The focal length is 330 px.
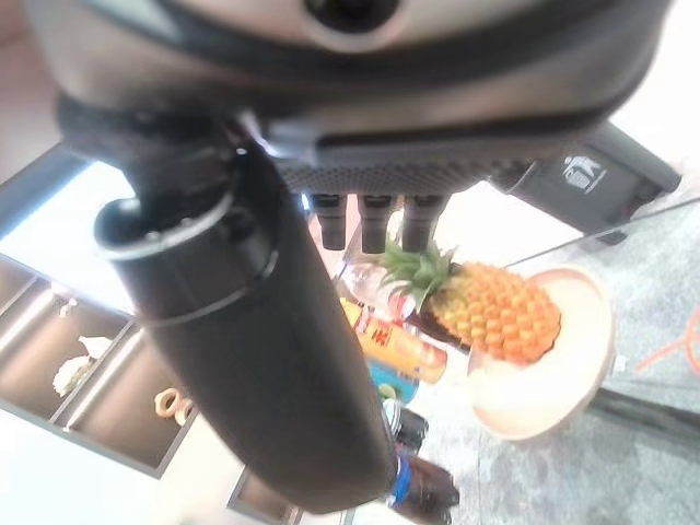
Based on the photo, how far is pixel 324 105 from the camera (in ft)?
0.164

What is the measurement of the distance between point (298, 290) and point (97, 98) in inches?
1.70

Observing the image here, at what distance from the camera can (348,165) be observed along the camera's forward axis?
6.1 cm

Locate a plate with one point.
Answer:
(570, 371)

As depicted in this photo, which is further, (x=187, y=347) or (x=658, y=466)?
(x=658, y=466)

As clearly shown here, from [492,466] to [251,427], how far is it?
43.0 cm

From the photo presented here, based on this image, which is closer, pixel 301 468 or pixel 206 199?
pixel 206 199

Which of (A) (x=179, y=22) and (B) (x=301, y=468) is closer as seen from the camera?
(A) (x=179, y=22)

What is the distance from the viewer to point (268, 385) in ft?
0.227

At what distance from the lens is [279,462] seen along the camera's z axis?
0.266 feet

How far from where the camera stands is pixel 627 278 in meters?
0.378

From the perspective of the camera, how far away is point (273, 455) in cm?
8.0

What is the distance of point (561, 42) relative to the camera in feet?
0.142

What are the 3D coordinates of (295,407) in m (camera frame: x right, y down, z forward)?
(-0.012, 0.030, 0.074)

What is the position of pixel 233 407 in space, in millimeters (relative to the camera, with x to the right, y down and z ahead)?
(-25, 28, 71)

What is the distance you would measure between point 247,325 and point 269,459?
40 millimetres

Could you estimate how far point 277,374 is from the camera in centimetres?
6.9

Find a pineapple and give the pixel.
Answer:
[488,313]

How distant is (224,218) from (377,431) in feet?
0.239
